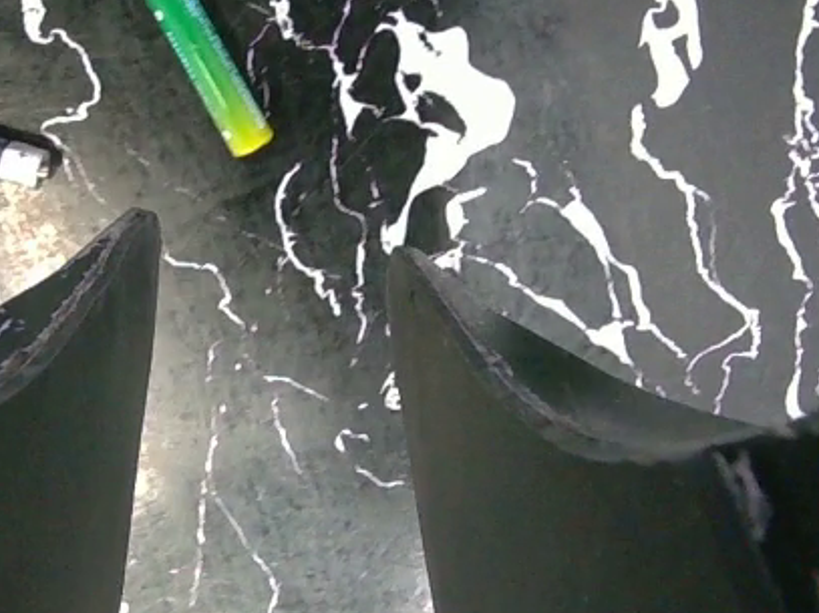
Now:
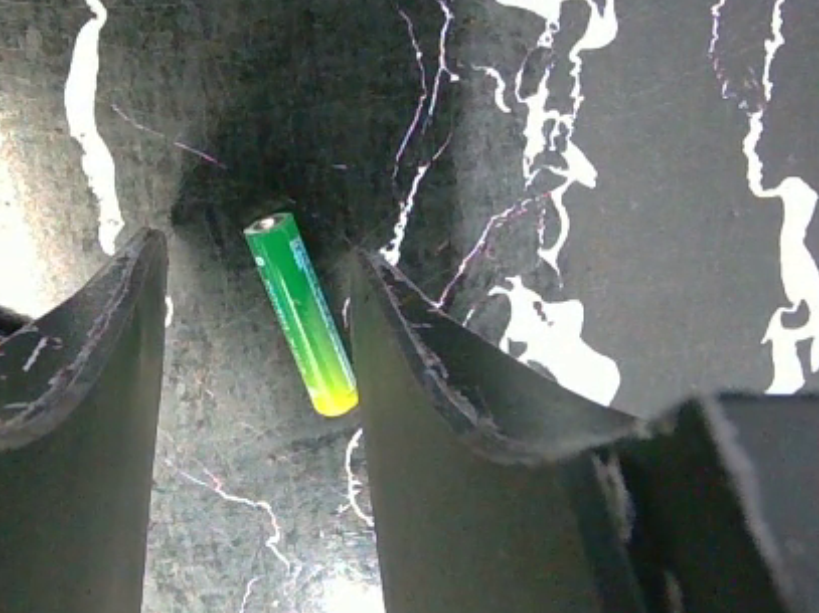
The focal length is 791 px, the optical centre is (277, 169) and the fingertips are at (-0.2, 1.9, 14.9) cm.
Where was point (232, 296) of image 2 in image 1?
[148, 65]
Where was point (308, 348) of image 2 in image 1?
[216, 91]
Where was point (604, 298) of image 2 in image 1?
[483, 21]
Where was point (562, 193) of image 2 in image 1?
out of view
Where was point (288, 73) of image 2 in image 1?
out of view
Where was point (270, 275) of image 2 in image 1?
[169, 26]
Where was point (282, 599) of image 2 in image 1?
[245, 361]
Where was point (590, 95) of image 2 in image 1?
out of view
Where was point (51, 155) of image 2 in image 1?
out of view
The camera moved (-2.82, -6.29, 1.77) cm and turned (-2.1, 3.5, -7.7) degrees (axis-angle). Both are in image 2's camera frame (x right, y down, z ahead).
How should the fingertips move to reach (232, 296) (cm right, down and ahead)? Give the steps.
Match in image 1: (148, 65)
Lens distortion: small
Corrected for the turn = (148, 65) rotated by (2.1, -3.5, 7.7) degrees = (114, 14)
Parallax in y = 14 - 296 = -282 px
Pixels from centre = 14 - 169 = -155 px
Depth = (focal length · move down - pixels from centre · move ahead) / parallax = (791 · (-6.29) - (-155) · 1.77) / (-282) = (-4975.39 - (-274.35)) / (-282) = -4701.04 / (-282) = 16.7 cm
Right of the camera = (x - centre x) · depth / focal length = (232 - 277) · 16.7 / 791 = -1.0 cm
Down from the camera = (y - centre y) · depth / focal length = (296 - 169) · 16.7 / 791 = 2.7 cm
Offset = (right, down, depth) - fingertips = (-1.0, 2.7, 16.7) - (-0.2, 1.9, 14.9) = (-0.8, 0.8, 1.8) cm
Would the fingertips close on that exact spot? no
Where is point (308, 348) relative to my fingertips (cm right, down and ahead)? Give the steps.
Match in image 1: (216, 91)
Lens distortion: small
Corrected for the turn = (216, 91) rotated by (2.1, -3.5, 7.7) degrees = (180, 50)
Parallax in y = 50 - 348 = -298 px
Pixels from centre = 50 - 169 = -119 px
Depth = (focal length · move down - pixels from centre · move ahead) / parallax = (791 · (-6.29) - (-119) · 1.77) / (-298) = (-4975.39 - (-210.63)) / (-298) = -4764.76 / (-298) = 16.0 cm
Right of the camera = (x - centre x) · depth / focal length = (308 - 277) · 16.0 / 791 = 0.6 cm
Down from the camera = (y - centre y) · depth / focal length = (348 - 169) · 16.0 / 791 = 3.6 cm
Offset = (right, down, depth) - fingertips = (0.6, 3.6, 16.0) - (-0.2, 1.9, 14.9) = (0.8, 1.7, 1.1) cm
Would the fingertips close on that exact spot? no
